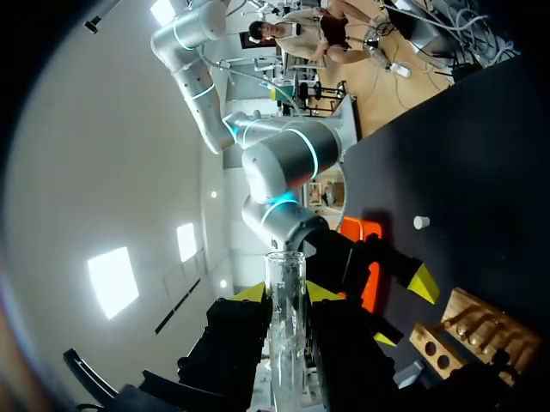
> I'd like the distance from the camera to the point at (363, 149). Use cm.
Roughly 47.4 cm
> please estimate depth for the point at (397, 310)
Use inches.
Roughly 12.4 in
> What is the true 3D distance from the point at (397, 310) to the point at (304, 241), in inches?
Roughly 11.7 in
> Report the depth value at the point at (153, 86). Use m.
Roughly 1.553 m
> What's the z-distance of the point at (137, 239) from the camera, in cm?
Roughly 162.1 cm
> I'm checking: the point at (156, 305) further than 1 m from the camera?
Yes
